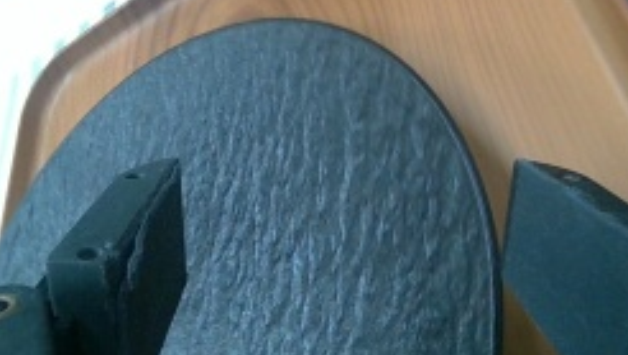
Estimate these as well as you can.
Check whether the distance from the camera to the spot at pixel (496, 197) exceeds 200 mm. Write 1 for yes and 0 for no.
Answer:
0
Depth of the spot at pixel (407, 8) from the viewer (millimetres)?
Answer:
193 mm
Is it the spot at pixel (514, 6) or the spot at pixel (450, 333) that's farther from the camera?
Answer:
the spot at pixel (514, 6)
